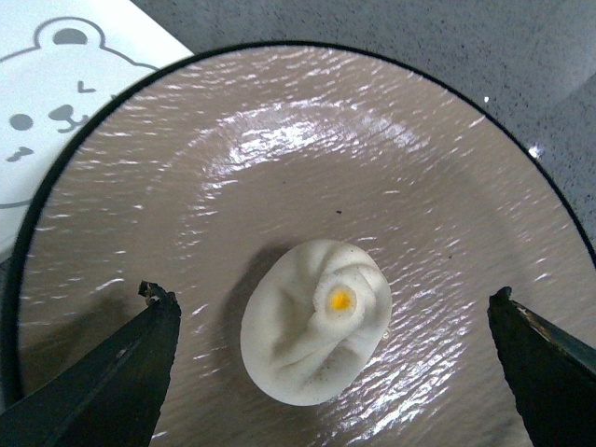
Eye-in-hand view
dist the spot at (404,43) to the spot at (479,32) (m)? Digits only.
0.080
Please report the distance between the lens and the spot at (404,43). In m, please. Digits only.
0.267
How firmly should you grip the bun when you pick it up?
Gently, to avoid squashing it
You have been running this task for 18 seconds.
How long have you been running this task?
18 seconds
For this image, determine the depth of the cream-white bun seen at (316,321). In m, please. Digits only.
0.110
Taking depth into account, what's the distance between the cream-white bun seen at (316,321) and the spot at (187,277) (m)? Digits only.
0.051
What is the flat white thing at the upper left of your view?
It is a flat white item with a simple bear face drawn on it.
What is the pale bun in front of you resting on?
A brownish, dark-rimmed plate
